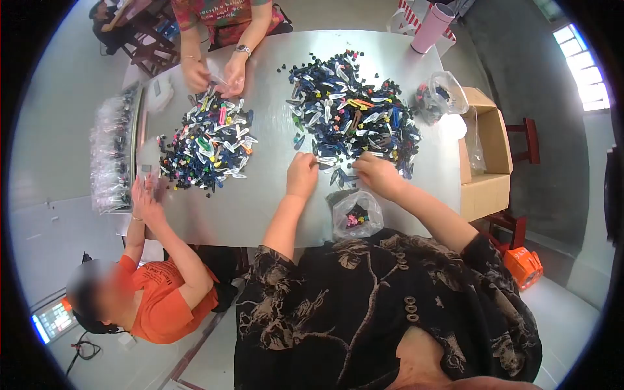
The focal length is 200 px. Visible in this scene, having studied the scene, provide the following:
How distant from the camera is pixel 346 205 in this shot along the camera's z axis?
0.41 m

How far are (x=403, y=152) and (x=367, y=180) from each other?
0.17 m

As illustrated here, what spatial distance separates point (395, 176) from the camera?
0.39 meters

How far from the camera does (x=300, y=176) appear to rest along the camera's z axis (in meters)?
0.46

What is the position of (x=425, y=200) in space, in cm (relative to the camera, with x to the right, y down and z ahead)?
(21.6, 0.5, 35.6)

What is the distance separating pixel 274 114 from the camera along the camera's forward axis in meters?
0.53

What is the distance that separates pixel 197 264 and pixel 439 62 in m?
1.05

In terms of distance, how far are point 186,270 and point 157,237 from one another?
0.14 m

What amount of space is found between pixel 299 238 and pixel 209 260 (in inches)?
28.12

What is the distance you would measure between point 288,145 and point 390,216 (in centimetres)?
38.8

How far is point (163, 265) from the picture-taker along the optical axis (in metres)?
0.59

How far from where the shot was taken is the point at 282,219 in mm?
435

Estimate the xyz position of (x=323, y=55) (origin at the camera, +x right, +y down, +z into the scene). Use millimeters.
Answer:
(20, -442, 511)

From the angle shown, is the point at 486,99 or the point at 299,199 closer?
the point at 299,199

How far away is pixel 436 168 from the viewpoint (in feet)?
1.71

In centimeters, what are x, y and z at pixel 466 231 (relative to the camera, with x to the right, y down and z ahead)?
(29.0, 6.6, 30.4)

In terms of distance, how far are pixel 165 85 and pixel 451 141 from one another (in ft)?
3.49

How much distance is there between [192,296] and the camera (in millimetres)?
467

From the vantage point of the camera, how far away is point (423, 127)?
51.6cm
